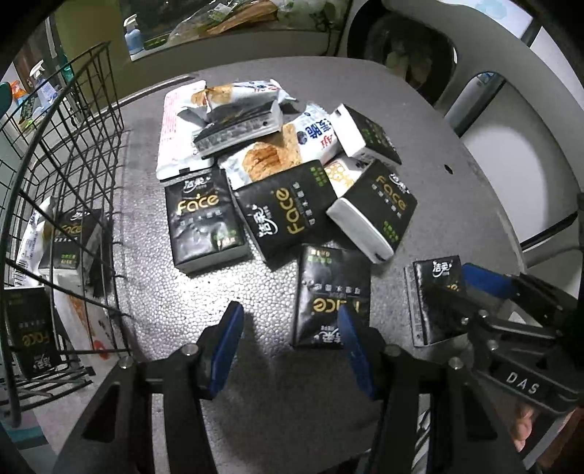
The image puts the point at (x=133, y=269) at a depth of 14 cm.
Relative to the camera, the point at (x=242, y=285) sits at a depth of 15 cm.
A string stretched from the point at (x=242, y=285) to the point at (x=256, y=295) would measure 1 cm.
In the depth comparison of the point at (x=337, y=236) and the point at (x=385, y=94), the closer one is the point at (x=337, y=236).
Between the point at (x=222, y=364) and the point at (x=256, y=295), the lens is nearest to the point at (x=222, y=364).
